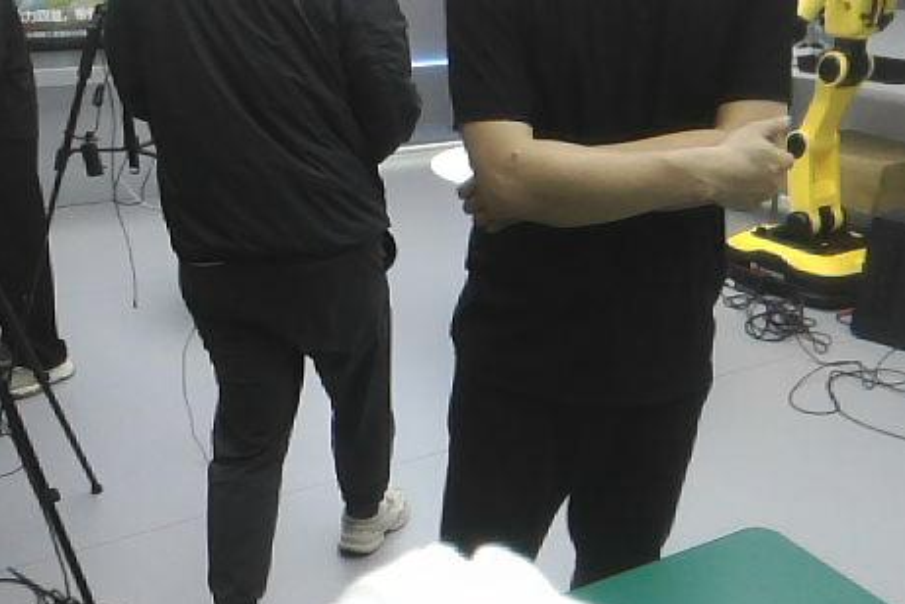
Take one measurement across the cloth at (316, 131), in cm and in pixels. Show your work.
Actual span ≈ 42.3 cm
Edge pixels: (153, 131), (412, 131)
Span in pixels = 412 − 153 = 259 px
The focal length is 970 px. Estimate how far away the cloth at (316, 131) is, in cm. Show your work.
Depth = focal length × actual span / span in pixels = 970 × 42.3 / 259 = 158.4 cm
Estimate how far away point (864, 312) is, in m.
3.827
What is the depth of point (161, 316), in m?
3.927
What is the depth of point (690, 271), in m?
1.176
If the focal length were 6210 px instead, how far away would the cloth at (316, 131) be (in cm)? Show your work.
Depth = focal length × actual span / span in pixels = 6210 × 42.3 / 259 = 1014.2 cm
